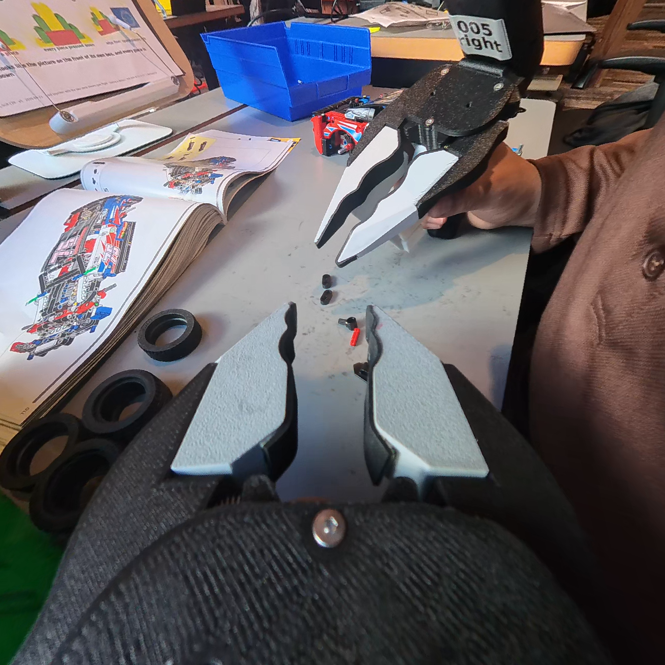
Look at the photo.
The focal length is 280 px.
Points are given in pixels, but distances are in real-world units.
The estimated distance from the spot at pixel (126, 133) to the spot at pixel (313, 166) is 39cm.
Seen from the camera, the spot at pixel (174, 2) lies at a depth of 147cm.
The camera depth at the spot at pixel (642, 91) is 79cm.
